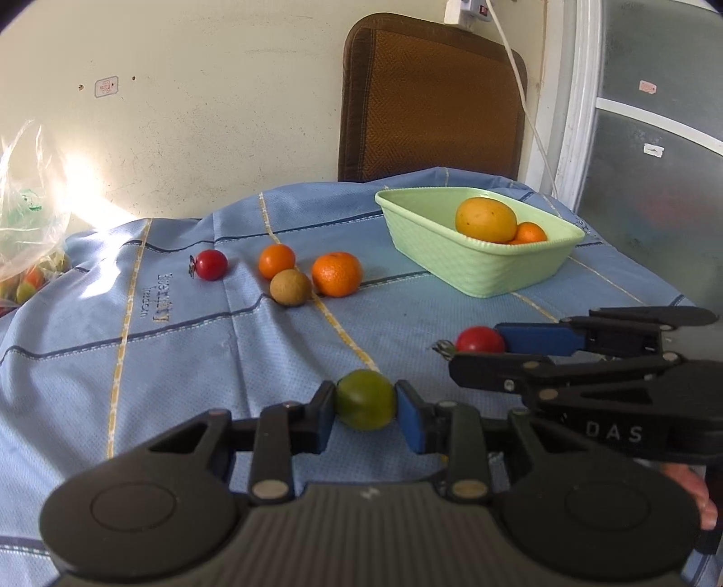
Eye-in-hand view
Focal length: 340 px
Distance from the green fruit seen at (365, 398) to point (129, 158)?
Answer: 420 millimetres.
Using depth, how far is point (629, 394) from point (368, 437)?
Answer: 113 millimetres.
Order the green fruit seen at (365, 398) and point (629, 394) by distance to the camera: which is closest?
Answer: Point (629, 394).
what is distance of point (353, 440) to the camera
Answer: 148 millimetres.
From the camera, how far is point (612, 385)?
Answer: 91 millimetres.
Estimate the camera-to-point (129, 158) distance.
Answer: 313 millimetres.
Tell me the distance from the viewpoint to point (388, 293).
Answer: 259 millimetres.
